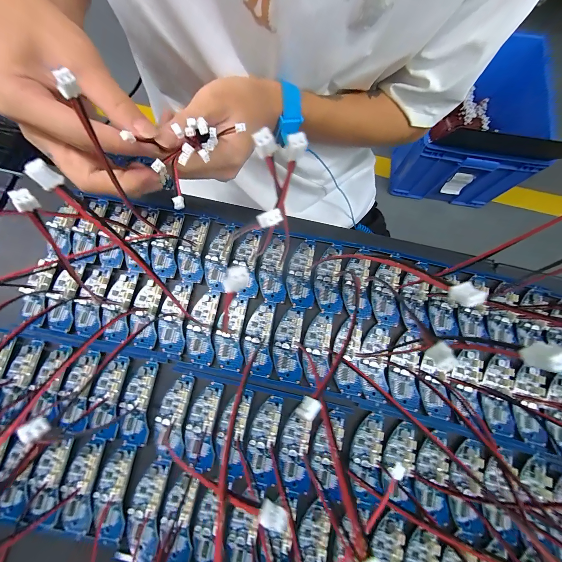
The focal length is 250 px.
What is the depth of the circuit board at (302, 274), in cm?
23.4
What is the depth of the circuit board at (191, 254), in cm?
24.1
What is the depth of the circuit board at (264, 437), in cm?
20.5
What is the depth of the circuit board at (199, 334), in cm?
22.5
